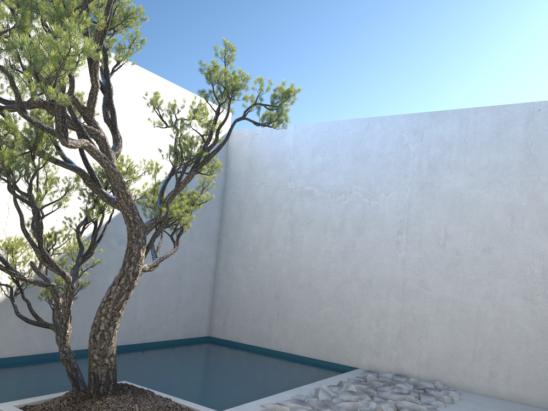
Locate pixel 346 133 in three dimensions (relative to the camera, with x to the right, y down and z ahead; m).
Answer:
(0.82, -0.82, 5.62)

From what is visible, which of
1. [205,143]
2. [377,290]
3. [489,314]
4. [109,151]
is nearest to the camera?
[109,151]

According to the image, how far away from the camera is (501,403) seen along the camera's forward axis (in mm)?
4135

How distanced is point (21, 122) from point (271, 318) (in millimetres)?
3361

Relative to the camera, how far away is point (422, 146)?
510 cm

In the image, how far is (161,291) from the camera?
18.4 ft

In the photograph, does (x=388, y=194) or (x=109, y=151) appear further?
(x=388, y=194)

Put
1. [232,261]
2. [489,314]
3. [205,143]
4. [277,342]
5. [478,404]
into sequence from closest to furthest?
[205,143] → [478,404] → [489,314] → [277,342] → [232,261]

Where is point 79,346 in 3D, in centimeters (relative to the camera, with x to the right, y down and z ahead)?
(-192, 139, 470)

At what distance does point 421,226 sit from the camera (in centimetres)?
497

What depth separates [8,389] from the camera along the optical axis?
3377 mm

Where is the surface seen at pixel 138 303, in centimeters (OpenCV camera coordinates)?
(-150, 108, 531)

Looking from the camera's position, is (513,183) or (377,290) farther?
(377,290)

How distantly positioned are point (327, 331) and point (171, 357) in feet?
5.66

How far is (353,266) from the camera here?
17.4 ft

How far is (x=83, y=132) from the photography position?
2843 millimetres

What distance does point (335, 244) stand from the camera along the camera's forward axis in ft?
18.0

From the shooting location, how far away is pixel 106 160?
2895 millimetres

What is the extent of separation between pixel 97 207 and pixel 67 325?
100 centimetres

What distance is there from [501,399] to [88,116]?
13.5 ft

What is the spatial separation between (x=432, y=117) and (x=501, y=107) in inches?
26.0

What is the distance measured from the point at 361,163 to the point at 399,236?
94 cm

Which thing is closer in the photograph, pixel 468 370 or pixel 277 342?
pixel 468 370
